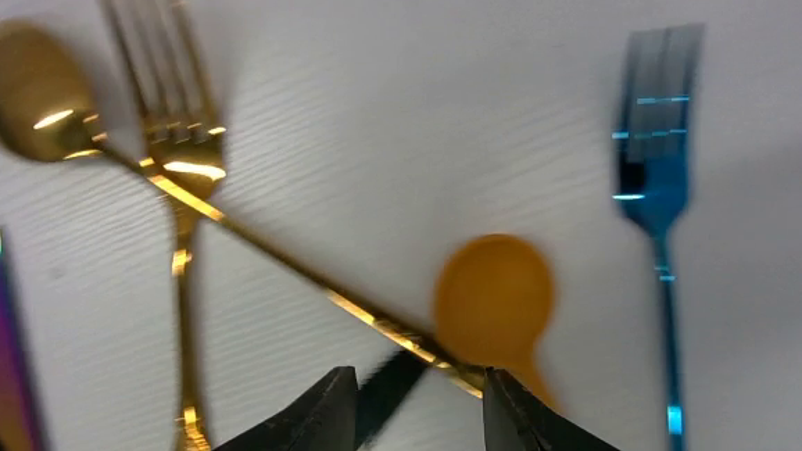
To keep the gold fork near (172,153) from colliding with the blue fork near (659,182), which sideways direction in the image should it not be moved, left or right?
Right

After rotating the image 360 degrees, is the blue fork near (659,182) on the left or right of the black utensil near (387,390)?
Right

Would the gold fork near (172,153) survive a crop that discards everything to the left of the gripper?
No

